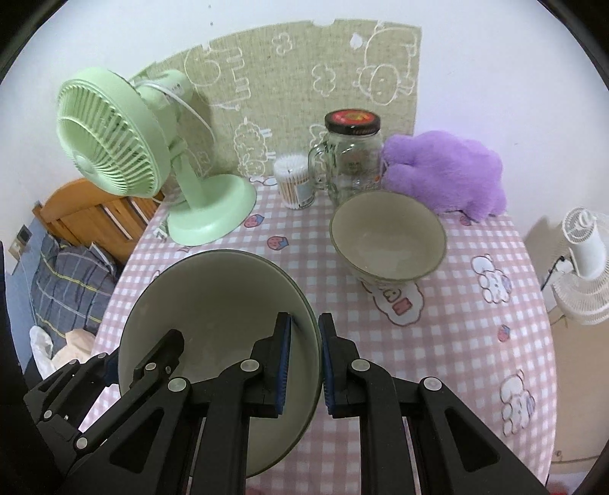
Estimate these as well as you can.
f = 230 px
From where this photo was taken, how far away is the point at x=424, y=133? 11.8 inches
What is the distance between the camera and the point at x=397, y=211? 10.4 inches
How far from the camera would you say the point at x=413, y=147 is? 11.9 inches
how far between the point at x=158, y=115 and the point at x=474, y=170 17.5 inches
What is the depth value of the point at x=158, y=115? 8.4 inches
Tell me the distance from the viewpoint to the point at x=474, y=170. 10.3 inches
What is the distance between the camera and the point at x=176, y=200? 15.9 inches
Find the distance between the point at x=318, y=150 and the camera. 11.3 inches
